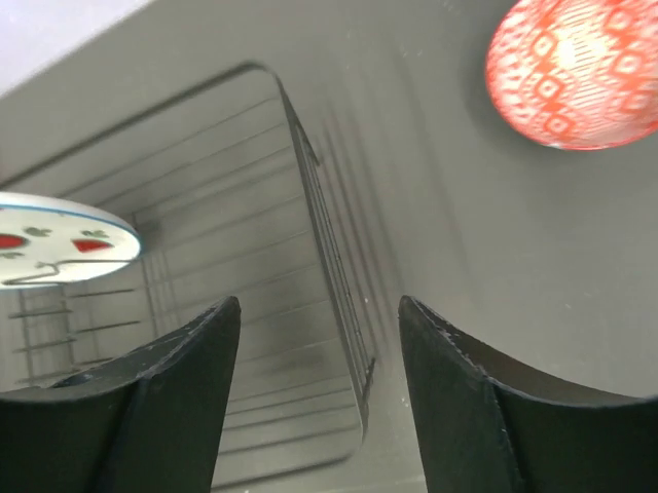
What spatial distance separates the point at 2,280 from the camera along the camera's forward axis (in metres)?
0.375

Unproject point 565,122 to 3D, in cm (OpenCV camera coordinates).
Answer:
(15.4, -8.3, 25.9)

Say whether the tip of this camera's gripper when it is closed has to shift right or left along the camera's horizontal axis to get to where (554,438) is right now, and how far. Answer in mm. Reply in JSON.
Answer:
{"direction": "right", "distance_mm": 33}

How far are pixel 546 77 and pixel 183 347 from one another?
0.924ft

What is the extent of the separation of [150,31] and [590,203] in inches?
17.82

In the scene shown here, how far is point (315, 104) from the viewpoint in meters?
0.362

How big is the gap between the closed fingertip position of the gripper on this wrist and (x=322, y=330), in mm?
202

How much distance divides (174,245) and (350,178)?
0.617 feet

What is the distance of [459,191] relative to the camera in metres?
0.319

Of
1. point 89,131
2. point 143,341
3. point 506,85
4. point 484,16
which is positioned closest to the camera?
point 506,85

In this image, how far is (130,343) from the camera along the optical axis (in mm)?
407

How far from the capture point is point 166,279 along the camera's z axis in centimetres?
39.9

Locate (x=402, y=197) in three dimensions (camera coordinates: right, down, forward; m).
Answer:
(0.061, -0.043, 0.332)

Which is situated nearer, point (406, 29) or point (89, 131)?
point (406, 29)

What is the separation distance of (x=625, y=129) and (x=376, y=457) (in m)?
0.292

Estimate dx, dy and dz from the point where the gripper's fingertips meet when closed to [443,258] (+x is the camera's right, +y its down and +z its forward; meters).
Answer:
(0.094, -0.014, 0.170)

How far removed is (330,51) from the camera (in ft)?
1.184

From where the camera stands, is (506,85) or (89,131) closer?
(506,85)

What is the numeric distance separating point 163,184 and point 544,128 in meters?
0.342

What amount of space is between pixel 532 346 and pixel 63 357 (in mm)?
463

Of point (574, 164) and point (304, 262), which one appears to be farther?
point (304, 262)

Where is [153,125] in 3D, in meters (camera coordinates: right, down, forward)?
(-0.183, -0.129, 0.417)

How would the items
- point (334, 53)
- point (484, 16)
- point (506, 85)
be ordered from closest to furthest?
point (506, 85) → point (484, 16) → point (334, 53)

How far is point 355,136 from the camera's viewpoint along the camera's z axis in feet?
1.142

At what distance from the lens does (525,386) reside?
0.070 metres

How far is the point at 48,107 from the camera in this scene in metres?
0.467

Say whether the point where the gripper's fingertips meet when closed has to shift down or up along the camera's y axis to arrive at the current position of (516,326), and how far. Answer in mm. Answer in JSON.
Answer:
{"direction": "down", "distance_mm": 37}
